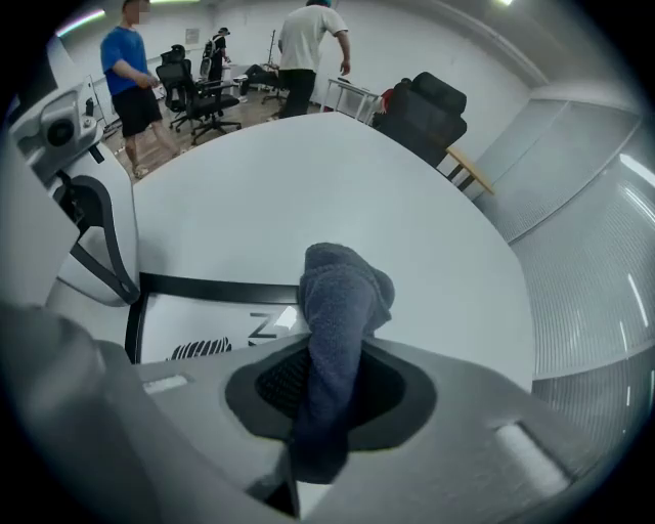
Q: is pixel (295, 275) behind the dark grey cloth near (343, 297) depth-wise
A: Yes
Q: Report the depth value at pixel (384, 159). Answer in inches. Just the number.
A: 13.1
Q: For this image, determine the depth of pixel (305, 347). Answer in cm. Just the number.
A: 7.9
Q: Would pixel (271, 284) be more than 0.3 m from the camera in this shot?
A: No
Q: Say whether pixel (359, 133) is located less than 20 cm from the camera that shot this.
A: No
